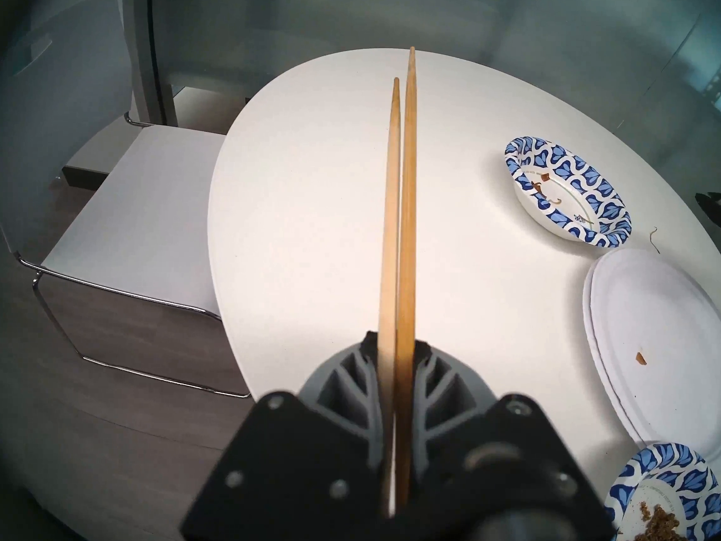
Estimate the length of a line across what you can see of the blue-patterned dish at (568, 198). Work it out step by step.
True size ≈ 17.1 cm
Edge pixels: (506, 146), (623, 242)
Apparent size = √((623 - 506)² + (242 - 146)²) = 151 px
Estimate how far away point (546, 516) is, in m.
0.046
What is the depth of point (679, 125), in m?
0.808
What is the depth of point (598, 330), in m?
0.251
